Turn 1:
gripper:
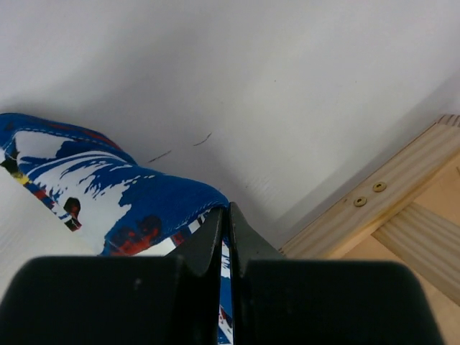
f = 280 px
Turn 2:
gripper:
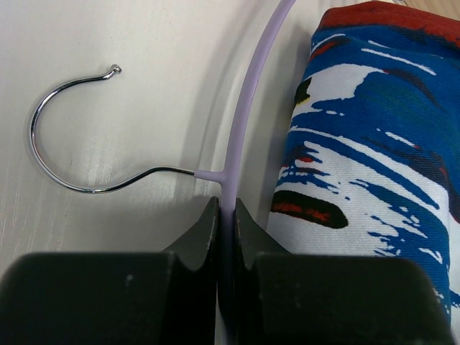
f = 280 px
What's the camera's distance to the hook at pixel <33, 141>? 0.109 meters
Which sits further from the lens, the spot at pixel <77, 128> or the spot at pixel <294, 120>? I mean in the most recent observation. the spot at pixel <294, 120>
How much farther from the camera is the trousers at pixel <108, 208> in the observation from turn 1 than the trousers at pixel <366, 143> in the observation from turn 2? 0.049 meters
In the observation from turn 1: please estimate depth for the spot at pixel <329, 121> 0.270 meters
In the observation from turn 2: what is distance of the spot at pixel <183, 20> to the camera 0.147 meters
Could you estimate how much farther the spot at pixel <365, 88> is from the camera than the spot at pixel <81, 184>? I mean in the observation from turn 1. 0.076 meters
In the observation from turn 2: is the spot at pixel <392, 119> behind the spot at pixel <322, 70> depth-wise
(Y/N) N
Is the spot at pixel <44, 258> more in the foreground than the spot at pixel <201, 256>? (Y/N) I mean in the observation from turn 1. Y
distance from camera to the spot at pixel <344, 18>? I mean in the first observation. 0.242 meters
